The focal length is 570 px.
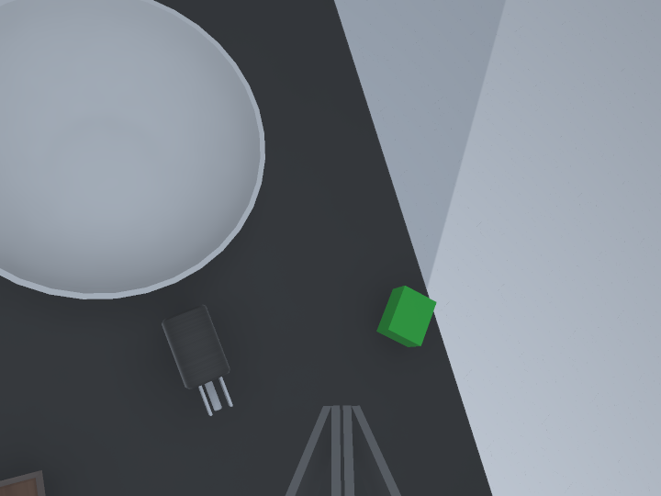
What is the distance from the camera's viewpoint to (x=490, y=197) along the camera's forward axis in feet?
4.29

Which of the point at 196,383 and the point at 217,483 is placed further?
the point at 217,483

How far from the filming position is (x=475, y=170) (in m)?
1.31

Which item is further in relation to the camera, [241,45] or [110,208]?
[241,45]

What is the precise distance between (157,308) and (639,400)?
132.0cm

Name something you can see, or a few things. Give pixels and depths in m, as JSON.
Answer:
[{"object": "block", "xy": [407, 316], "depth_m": 0.390}, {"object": "plug", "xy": [197, 352], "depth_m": 0.327}, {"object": "bowl", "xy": [118, 147], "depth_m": 0.365}]

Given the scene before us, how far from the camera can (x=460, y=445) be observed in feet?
1.33

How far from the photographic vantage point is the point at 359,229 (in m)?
0.41

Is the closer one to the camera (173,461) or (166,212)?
(173,461)

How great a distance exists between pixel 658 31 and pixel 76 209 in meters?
1.76

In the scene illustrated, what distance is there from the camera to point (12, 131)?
33.9cm

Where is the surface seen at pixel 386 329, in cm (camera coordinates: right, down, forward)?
(3.8, 5.5, 38.8)

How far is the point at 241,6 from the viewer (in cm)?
41.8

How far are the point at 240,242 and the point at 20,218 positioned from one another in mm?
131

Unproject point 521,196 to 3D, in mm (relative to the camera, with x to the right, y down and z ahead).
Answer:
(450, -122, 1338)

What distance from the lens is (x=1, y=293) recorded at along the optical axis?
330 millimetres

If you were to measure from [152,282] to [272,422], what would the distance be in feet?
0.40

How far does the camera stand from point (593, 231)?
1.39m
